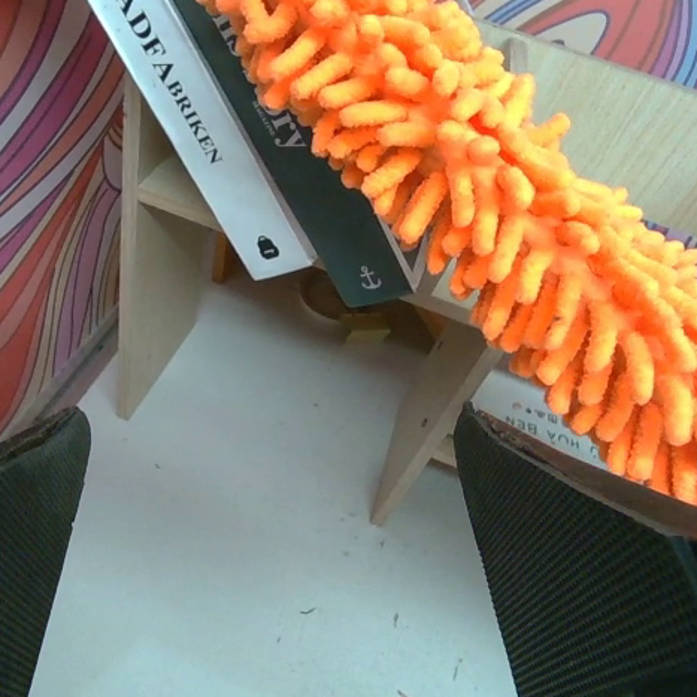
What is the current distance between the fingertips and the book at pixel (x=163, y=61), in millimetres? Return JSON.
Answer:
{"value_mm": 187}
how much to nudge the hand left or right for the fluffy orange duster
[millimetres] Return JSON. Positive means right.
Answer:
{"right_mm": 97}
i need the depth for the fluffy orange duster
[millimetres] Return JSON.
Answer:
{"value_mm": 172}
